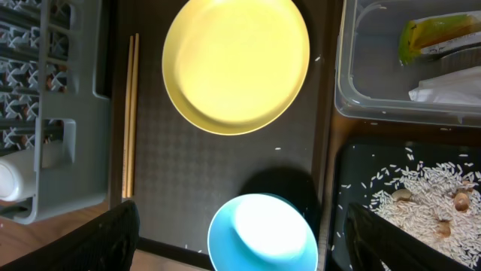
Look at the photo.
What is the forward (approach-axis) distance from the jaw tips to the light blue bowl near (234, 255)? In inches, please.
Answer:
5.2 in
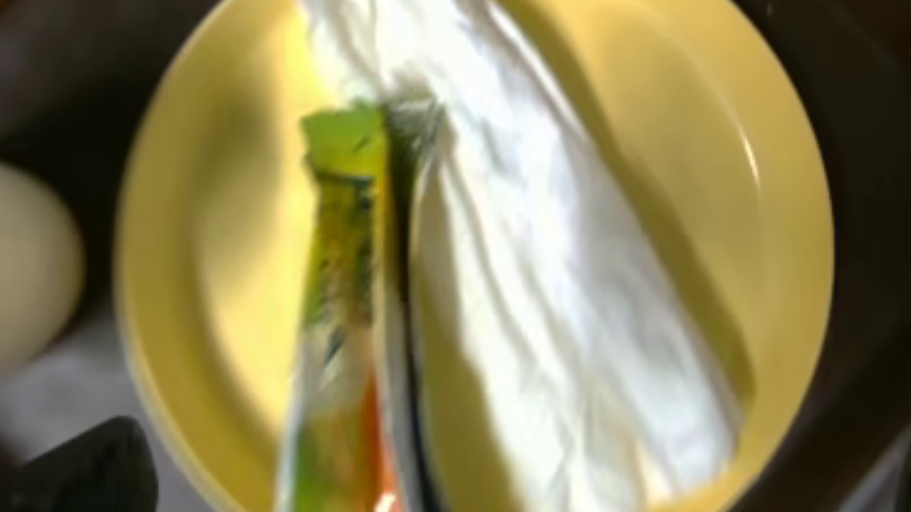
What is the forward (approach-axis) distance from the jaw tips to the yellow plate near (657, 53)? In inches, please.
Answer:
6.0 in
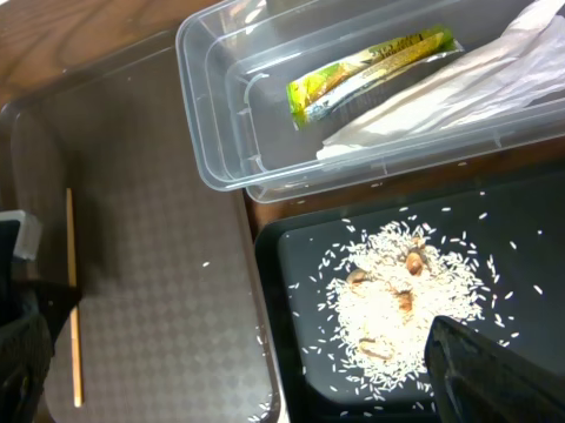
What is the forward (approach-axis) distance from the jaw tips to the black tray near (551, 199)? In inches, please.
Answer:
7.3 in
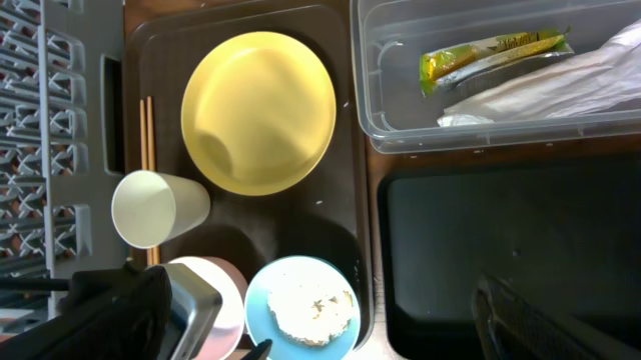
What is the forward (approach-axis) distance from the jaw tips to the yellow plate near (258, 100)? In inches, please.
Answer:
12.3 in
